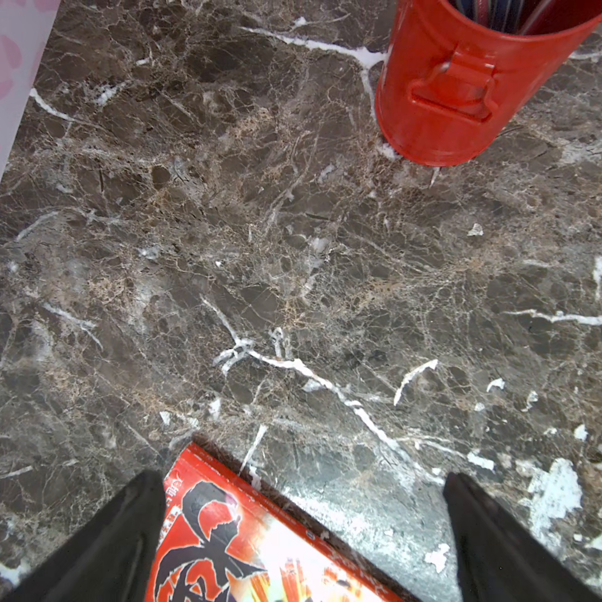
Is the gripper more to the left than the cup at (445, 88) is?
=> yes
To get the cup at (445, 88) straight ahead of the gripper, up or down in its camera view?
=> up
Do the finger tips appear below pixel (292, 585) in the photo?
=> no
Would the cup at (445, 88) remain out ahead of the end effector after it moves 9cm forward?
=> yes
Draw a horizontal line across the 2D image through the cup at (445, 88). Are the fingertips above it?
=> no
